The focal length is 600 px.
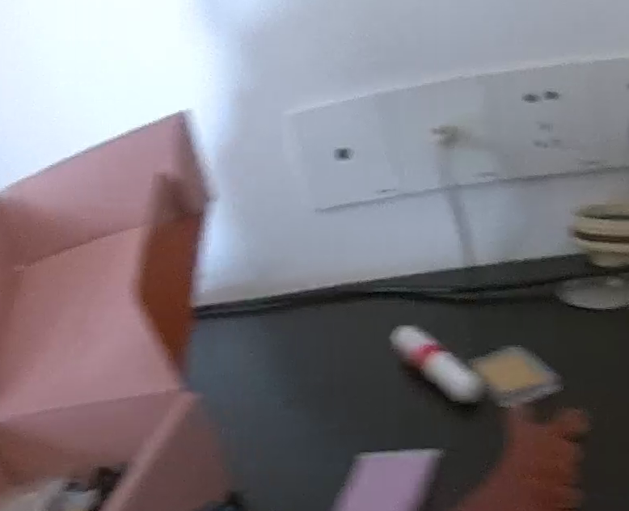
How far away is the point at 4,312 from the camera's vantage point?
0.369m

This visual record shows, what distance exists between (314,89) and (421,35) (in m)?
0.102

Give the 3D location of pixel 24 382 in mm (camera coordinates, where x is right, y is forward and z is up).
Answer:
(-179, 329, -67)

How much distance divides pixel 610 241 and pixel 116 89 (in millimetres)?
480

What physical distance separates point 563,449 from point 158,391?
19.0 cm

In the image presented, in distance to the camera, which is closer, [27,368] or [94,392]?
[94,392]

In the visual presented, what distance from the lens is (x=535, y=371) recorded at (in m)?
0.302

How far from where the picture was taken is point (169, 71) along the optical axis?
1.806 ft

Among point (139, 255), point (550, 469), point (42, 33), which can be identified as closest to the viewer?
point (550, 469)

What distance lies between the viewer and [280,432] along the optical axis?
0.330 meters

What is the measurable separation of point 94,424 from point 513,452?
0.704ft

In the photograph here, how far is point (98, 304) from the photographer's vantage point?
333 millimetres

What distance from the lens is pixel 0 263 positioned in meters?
0.378

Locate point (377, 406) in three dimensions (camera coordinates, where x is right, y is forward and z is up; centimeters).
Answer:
(3.4, 32.4, -8.3)

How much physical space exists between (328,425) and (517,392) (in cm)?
10.5

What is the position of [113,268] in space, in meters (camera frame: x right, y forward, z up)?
(-0.120, 0.345, -0.004)

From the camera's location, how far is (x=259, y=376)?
1.331ft

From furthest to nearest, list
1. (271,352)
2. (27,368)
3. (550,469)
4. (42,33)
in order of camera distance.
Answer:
(42,33), (271,352), (27,368), (550,469)

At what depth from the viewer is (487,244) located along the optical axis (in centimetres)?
49.5

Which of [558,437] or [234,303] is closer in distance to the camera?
[558,437]

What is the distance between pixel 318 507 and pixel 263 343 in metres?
0.210

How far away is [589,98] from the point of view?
428 mm

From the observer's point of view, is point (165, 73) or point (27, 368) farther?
point (165, 73)
